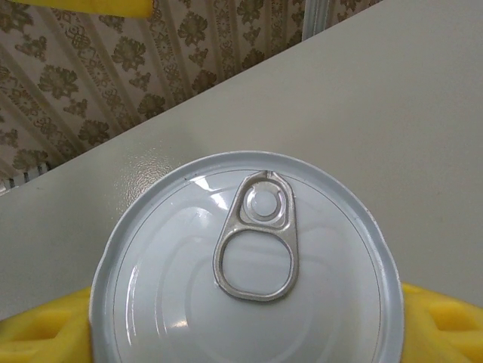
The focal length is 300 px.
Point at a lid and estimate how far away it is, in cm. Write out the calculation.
Pixel: (238, 261)
Edges: (103, 257), (391, 257)
Size in the image = 391 - 103 = 288 px
Actual size ≈ 7.2 cm
Distance = focal length * actual size / size in the image = 300 * 7.2 / 288 = 7.5 cm
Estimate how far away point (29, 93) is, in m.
0.529
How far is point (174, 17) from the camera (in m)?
0.571
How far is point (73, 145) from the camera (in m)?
0.658
